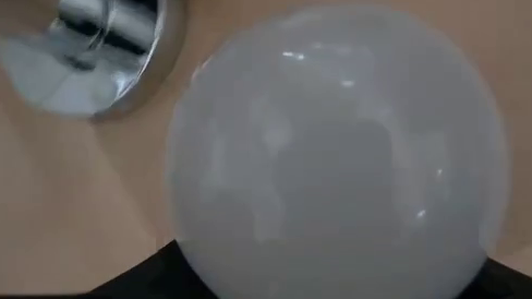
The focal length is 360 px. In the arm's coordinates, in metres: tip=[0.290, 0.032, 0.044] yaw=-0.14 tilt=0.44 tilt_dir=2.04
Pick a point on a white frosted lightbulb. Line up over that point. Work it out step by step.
White frosted lightbulb: at (341, 165)
Going straight down, the gripper lands at: (306, 217)
Offset right in the image ≈ 0.014 m
Offset up in the image ≈ 0.017 m
Image right, in the arm's axes = (cos(yaw), sin(yaw)) = (cos(-0.14), sin(-0.14)) = (0.990, -0.140)
Image up, in the arm's axes = (-sin(yaw), cos(yaw)) = (0.140, 0.990)
Move = offset right × image right + offset up × image up = 0.014 × (0.990, -0.140) + 0.017 × (0.140, 0.990) = (0.016, 0.015) m
Goal = tip + move = (0.290, 0.032) + (0.016, 0.015) = (0.306, 0.047) m
Distance to move = √(0.016² + 0.015²) = 0.022 m
Already lined up (within 0.02 m)? 0.022 ≥ 0.02, so no
